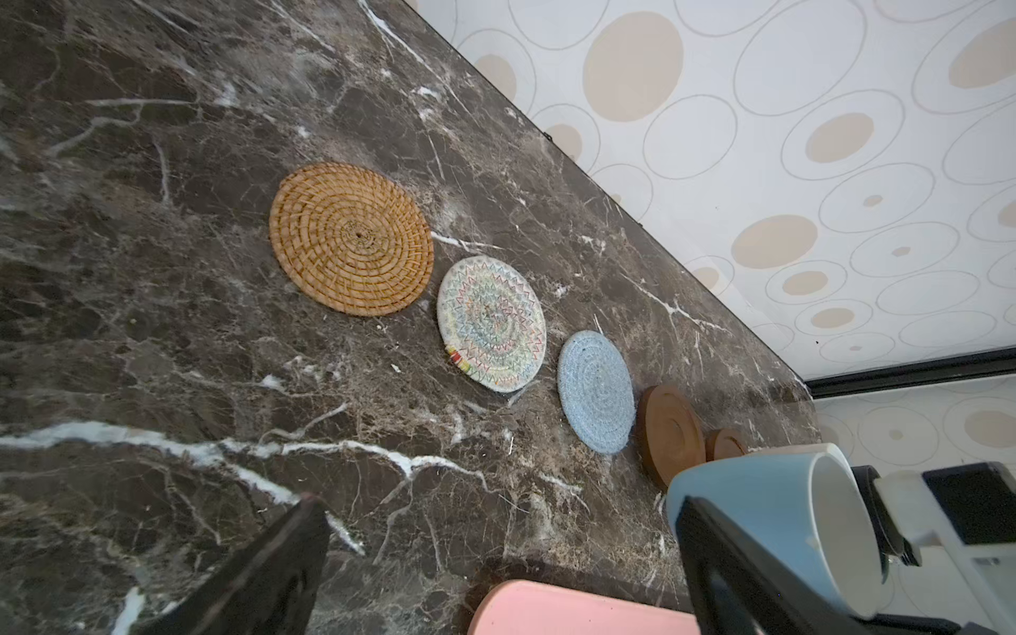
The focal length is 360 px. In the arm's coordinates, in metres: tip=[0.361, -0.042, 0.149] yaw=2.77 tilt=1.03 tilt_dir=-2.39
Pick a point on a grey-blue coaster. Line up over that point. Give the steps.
Grey-blue coaster: at (597, 392)
Spot straight below the gripper: (350, 508)
Offset right in the picture ~ 0.206 m
Offset up in the picture ~ 0.086 m
Picture right, in the arm's axes = (cos(yaw), sin(yaw)) = (cos(2.77), sin(2.77)) = (-0.932, 0.363)
Picture up, in the arm's axes = (-sin(yaw), cos(yaw)) = (-0.363, -0.932)
Move = offset right * picture right + offset up * picture up = 0.206 * (-0.932, 0.363) + 0.086 * (-0.363, -0.932) = (-0.223, -0.005) m
Target = tip + move = (0.361, -0.042) + (-0.223, -0.005) = (0.138, -0.047) m
Distance to move = sqrt((-0.223)**2 + (-0.005)**2) = 0.223 m
Lined up already (within 0.02 m)? 0.223 >= 0.02, so no
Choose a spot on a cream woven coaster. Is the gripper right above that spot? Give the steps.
Cream woven coaster: at (491, 324)
Spot straight below the gripper: (350, 508)
Offset right in the picture ~ 0.086 m
Offset up in the picture ~ 0.121 m
Picture right, in the arm's axes = (cos(yaw), sin(yaw)) = (cos(2.77), sin(2.77)) = (-0.932, 0.363)
Picture up, in the arm's axes = (-sin(yaw), cos(yaw)) = (-0.363, -0.932)
Move = offset right * picture right + offset up * picture up = 0.086 * (-0.932, 0.363) + 0.121 * (-0.363, -0.932) = (-0.124, -0.082) m
Target = tip + move = (0.361, -0.042) + (-0.124, -0.082) = (0.237, -0.124) m
Distance to move = sqrt((-0.124)**2 + (-0.082)**2) = 0.149 m
Lined up (within 0.02 m)? 0.149 >= 0.02, so no
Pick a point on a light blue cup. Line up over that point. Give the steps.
Light blue cup: at (770, 511)
Spot straight below the gripper: (350, 508)
Offset right in the picture ~ 0.213 m
Offset up in the picture ~ -0.005 m
Picture right, in the arm's axes = (cos(yaw), sin(yaw)) = (cos(2.77), sin(2.77)) = (-0.932, 0.363)
Picture up, in the arm's axes = (-sin(yaw), cos(yaw)) = (-0.363, -0.932)
Move = offset right * picture right + offset up * picture up = 0.213 * (-0.932, 0.363) + (-0.005) * (-0.363, -0.932) = (-0.197, 0.082) m
Target = tip + move = (0.361, -0.042) + (-0.197, 0.082) = (0.164, 0.040) m
Distance to move = sqrt((-0.197)**2 + 0.082**2) = 0.213 m
Lined up already (within 0.02 m)? 0.213 >= 0.02, so no
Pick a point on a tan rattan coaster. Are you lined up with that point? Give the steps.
Tan rattan coaster: at (352, 238)
Spot straight below the gripper: (350, 508)
Offset right in the picture ~ -0.026 m
Offset up in the picture ~ 0.153 m
Picture right, in the arm's axes = (cos(yaw), sin(yaw)) = (cos(2.77), sin(2.77)) = (-0.932, 0.363)
Picture up, in the arm's axes = (-sin(yaw), cos(yaw)) = (-0.363, -0.932)
Move = offset right * picture right + offset up * picture up = -0.026 * (-0.932, 0.363) + 0.153 * (-0.363, -0.932) = (-0.031, -0.152) m
Target = tip + move = (0.361, -0.042) + (-0.031, -0.152) = (0.330, -0.194) m
Distance to move = sqrt((-0.031)**2 + (-0.152)**2) = 0.155 m
Lined up (within 0.02 m)? 0.155 >= 0.02, so no
